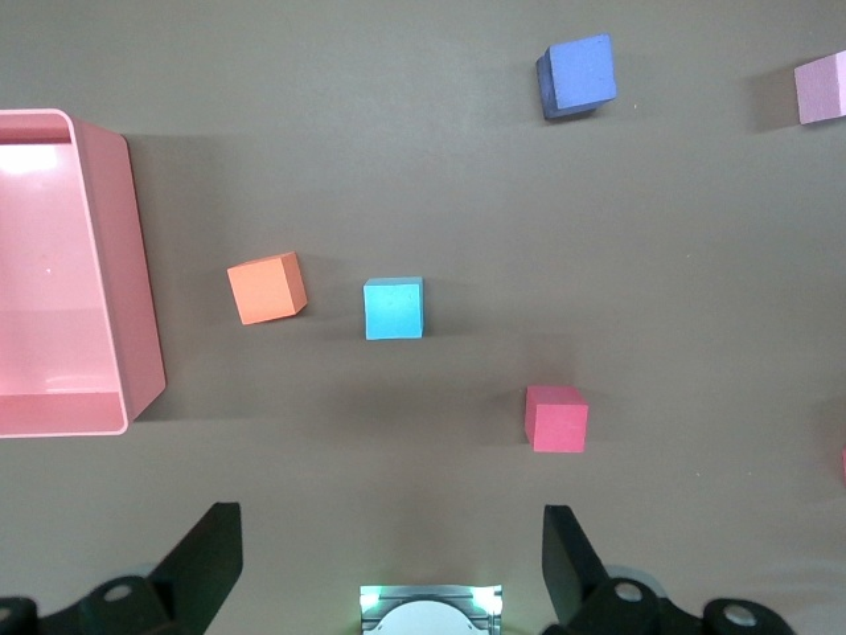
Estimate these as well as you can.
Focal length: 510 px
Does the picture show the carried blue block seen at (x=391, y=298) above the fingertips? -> yes
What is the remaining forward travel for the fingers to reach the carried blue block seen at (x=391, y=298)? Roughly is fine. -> approximately 38 cm
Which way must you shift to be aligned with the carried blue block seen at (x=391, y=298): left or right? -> left
